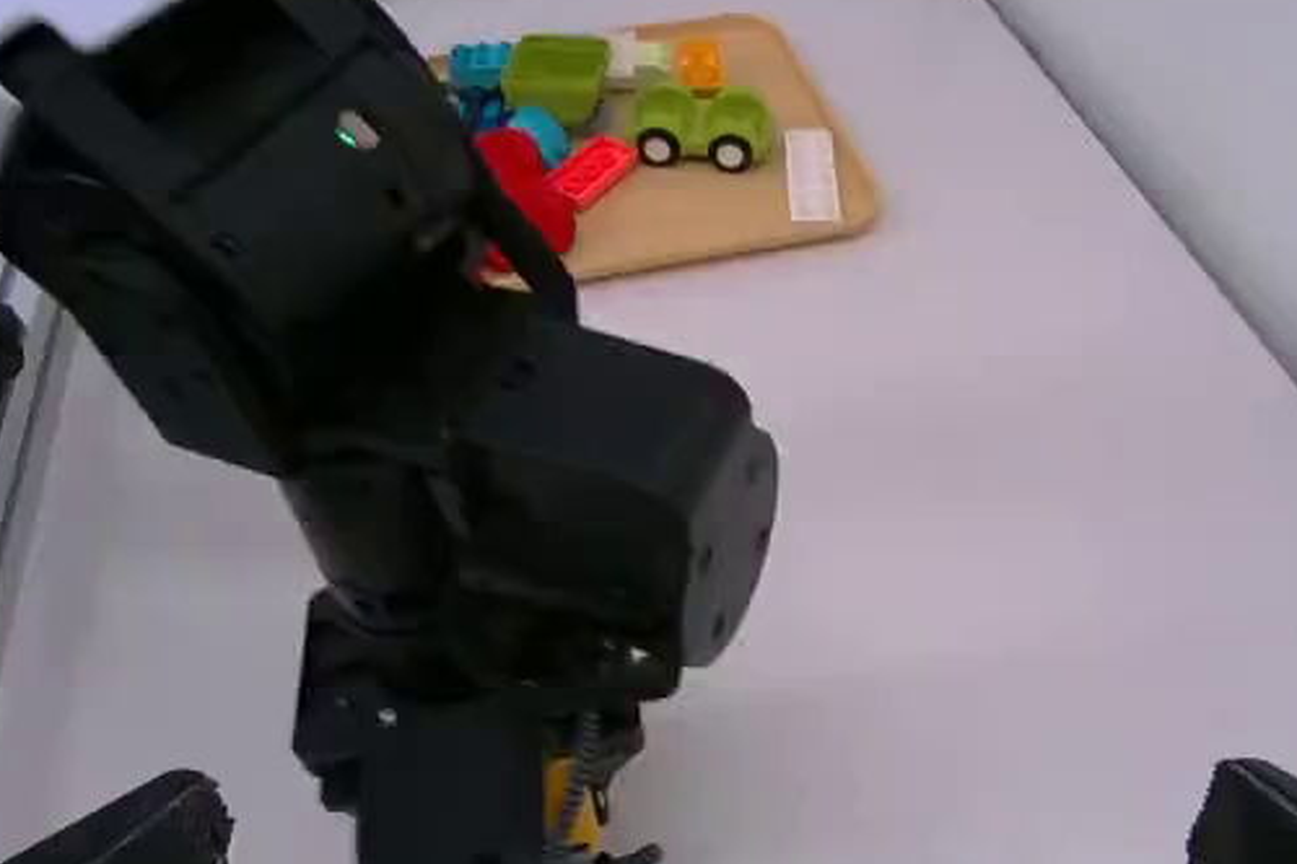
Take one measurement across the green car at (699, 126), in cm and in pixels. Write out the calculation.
Real size ≈ 9.0 cm
Opposite edges: (637, 121), (773, 134)
Size in the image = √((773 - 637)² + (134 - 121)²) = 137 px
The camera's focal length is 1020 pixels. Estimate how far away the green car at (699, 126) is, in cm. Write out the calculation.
Distance = focal length × real size / size in the image = 1020 × 9.0 / 137 = 67.0 cm
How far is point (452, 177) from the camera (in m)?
0.211
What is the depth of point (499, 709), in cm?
28.9
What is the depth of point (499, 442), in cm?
19.9
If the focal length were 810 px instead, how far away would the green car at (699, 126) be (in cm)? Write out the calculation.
Distance = focal length × real size / size in the image = 810 × 9.0 / 137 = 53.2 cm
